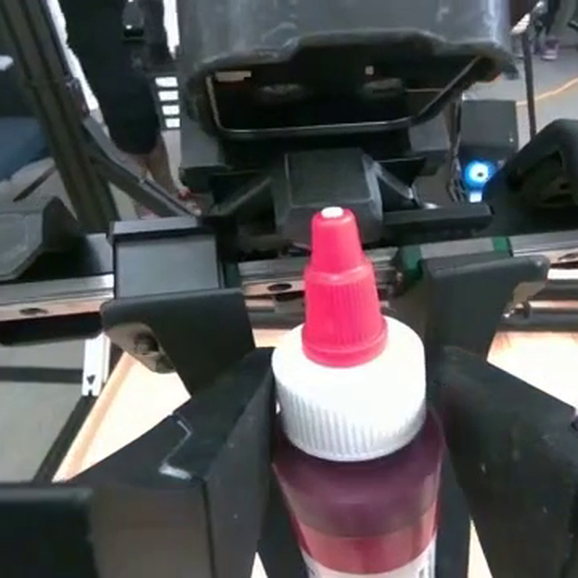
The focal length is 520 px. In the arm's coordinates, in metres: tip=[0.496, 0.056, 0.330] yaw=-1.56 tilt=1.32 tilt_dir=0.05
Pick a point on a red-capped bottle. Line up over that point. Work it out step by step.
Red-capped bottle: at (352, 424)
Going straight down, the gripper lands at: (369, 373)
Offset right in the picture ≈ -0.003 m
Offset up in the picture ≈ -0.024 m
Picture right, in the arm's axes = (cos(yaw), sin(yaw)) = (cos(-1.56), sin(-1.56)) = (0.011, -1.000)
Picture up, in the arm's axes = (-sin(yaw), cos(yaw)) = (1.000, 0.011)
Move = offset right × picture right + offset up × picture up = -0.003 × (0.011, -1.000) + (-0.024) × (1.000, 0.011) = (-0.024, 0.003) m
New position = tip + move = (0.496, 0.056) + (-0.024, 0.003) = (0.472, 0.059) m
Distance to move = √((-0.024)² + 0.003²) = 0.024 m
Already lined up (within 0.02 m)? 0.024 ≥ 0.02, so no
